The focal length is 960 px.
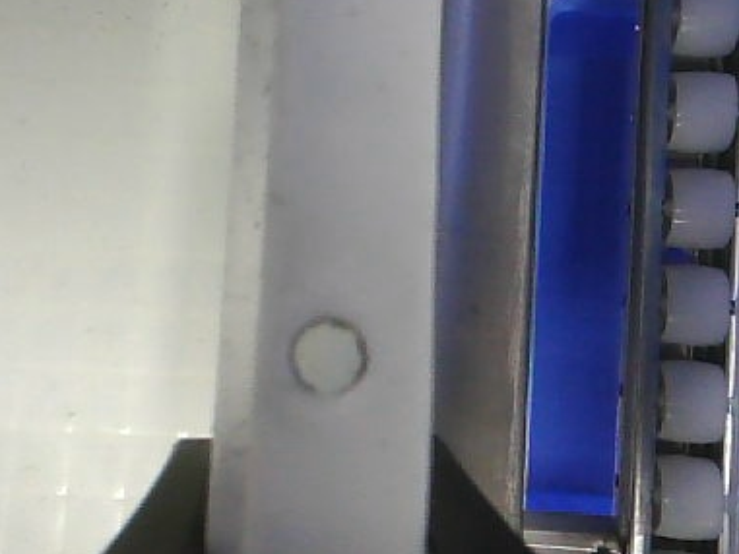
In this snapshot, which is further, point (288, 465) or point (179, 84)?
point (179, 84)

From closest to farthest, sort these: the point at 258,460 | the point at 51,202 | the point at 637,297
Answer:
the point at 258,460
the point at 51,202
the point at 637,297

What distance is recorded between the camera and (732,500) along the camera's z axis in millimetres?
368

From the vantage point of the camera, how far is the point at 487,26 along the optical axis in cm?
35.3

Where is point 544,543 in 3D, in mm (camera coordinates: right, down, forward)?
(69, 107, 394)

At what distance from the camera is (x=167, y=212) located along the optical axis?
0.31 meters

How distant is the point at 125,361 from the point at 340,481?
0.24 metres

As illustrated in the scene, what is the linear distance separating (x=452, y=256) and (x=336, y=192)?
257mm

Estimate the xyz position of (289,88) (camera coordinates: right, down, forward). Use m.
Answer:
(-0.007, -0.017, 0.087)

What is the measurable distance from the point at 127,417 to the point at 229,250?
0.749 feet

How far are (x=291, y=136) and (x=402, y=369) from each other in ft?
0.08

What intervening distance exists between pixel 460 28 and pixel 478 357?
0.12 meters

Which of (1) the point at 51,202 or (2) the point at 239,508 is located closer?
(2) the point at 239,508

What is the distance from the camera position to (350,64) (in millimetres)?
88

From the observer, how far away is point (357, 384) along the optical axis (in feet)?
0.27

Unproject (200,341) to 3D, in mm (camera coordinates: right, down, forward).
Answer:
(-56, 22, 317)

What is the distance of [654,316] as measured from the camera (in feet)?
1.23

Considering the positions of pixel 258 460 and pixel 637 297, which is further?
pixel 637 297

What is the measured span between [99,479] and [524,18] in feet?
0.72

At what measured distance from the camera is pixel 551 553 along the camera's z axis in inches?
15.43

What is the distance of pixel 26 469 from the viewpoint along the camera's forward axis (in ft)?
0.96

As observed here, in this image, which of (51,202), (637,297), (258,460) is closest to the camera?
(258,460)

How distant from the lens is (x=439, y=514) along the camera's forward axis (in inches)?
4.07
